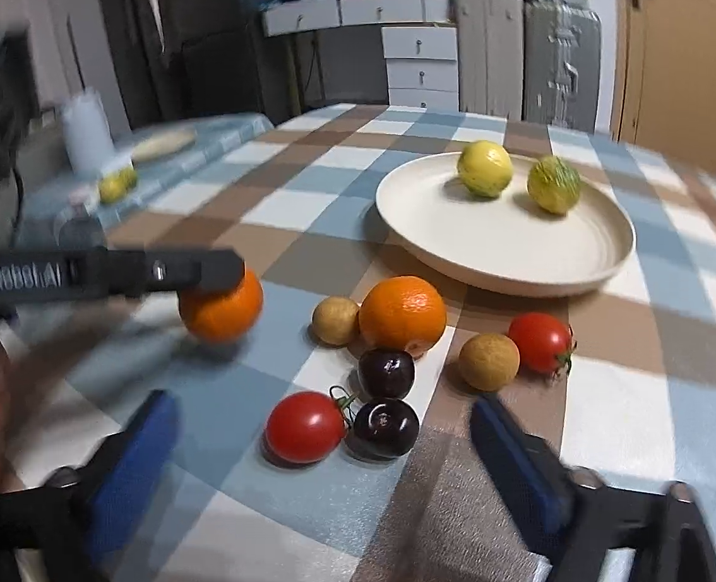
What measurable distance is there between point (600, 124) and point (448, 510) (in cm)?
249.5

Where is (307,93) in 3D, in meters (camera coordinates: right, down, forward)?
(-0.308, -1.290, 2.269)

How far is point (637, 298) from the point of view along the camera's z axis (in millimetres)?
212

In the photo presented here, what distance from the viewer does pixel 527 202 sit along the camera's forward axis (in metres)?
0.30

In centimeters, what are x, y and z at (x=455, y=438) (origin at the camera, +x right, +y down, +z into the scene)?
(4.3, 6.3, 15.5)

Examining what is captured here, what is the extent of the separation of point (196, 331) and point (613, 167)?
0.49 meters

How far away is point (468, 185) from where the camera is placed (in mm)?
304

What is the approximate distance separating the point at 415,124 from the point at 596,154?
26.0 centimetres

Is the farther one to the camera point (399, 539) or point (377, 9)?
point (377, 9)

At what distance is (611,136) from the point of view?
1.85m

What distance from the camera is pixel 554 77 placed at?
4.485 ft

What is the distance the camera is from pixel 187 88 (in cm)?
216.2

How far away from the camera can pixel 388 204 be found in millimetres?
283

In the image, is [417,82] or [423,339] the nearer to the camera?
[423,339]

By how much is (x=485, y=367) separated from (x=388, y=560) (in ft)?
0.29

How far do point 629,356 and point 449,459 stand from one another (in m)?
0.12

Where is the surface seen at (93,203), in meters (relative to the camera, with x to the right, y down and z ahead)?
(-0.509, -0.174, 0.610)

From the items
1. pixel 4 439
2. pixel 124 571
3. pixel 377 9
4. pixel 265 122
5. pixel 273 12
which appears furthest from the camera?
pixel 273 12

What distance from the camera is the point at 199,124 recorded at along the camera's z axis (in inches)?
41.28

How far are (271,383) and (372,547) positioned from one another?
9.5cm

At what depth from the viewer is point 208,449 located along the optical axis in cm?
15.5

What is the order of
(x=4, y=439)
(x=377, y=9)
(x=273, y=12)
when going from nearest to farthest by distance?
1. (x=4, y=439)
2. (x=377, y=9)
3. (x=273, y=12)

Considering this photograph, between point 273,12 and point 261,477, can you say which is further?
point 273,12
